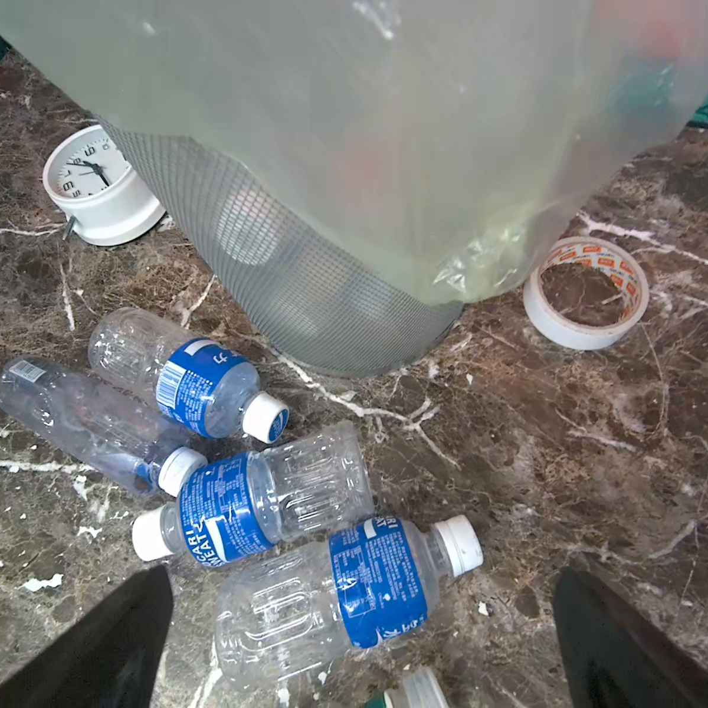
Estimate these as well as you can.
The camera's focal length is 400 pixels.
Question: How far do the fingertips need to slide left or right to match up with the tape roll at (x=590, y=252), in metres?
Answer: Approximately 0.208 metres right.

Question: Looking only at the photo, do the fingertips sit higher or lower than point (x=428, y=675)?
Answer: The fingertips are higher in the photo.

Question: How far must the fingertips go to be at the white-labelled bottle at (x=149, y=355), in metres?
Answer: Around 0.264 metres to the white-labelled bottle at (x=149, y=355).

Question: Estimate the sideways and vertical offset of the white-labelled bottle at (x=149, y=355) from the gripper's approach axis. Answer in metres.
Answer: The gripper should go 0.154 metres left and 0.041 metres down.

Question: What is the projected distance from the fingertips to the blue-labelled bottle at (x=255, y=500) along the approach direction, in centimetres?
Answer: 12.7 centimetres or so.

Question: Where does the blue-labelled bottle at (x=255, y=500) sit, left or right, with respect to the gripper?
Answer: That's left.

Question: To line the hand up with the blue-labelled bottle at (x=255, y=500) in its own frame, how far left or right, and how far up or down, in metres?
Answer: Aligning the claw with the blue-labelled bottle at (x=255, y=500) in the tool frame takes 0.063 metres left and 0.096 metres down.

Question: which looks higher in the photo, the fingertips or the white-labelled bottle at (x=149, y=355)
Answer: In the photo, the white-labelled bottle at (x=149, y=355) appears higher than the fingertips.

